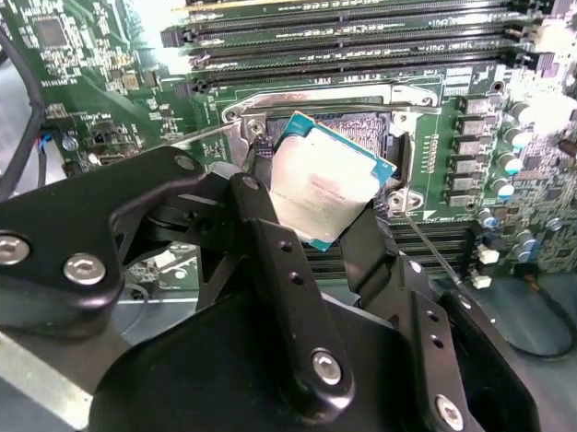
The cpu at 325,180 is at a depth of 6in.
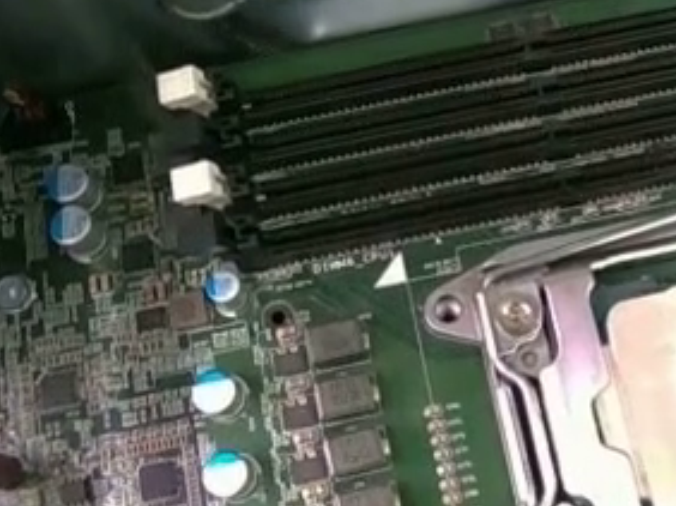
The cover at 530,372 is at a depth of 7in.
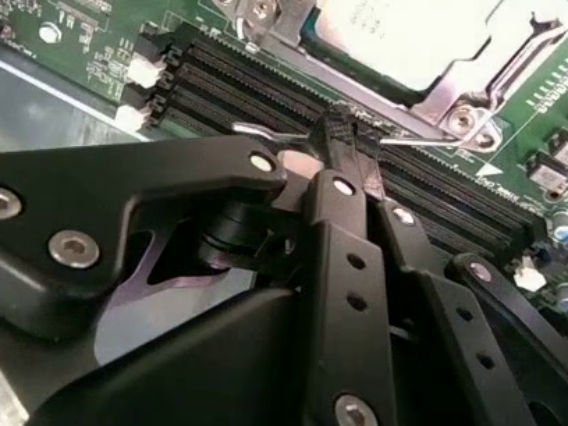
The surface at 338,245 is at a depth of 4in.
